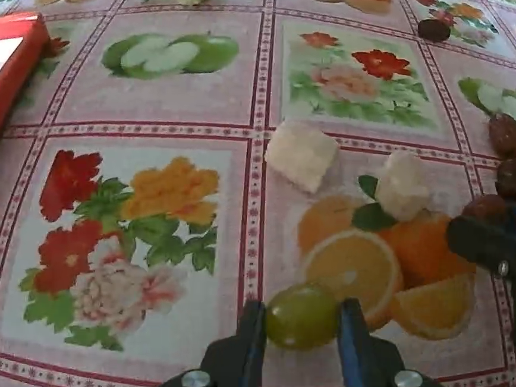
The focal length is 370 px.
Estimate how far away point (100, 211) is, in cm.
14.5
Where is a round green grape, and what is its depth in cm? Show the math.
Position in the image: (301, 315)
Opposite edges: (303, 283), (303, 351)
Apparent size = 351 - 283 = 68 px
Physical size ≈ 2.2 cm
Distance from the camera = focal length × physical size / apparent size = 370 × 2.2 / 68 = 12.0 cm
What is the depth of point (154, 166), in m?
0.160
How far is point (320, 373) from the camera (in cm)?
13.0
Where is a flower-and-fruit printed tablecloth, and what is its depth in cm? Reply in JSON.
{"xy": [163, 91], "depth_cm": 18.3}
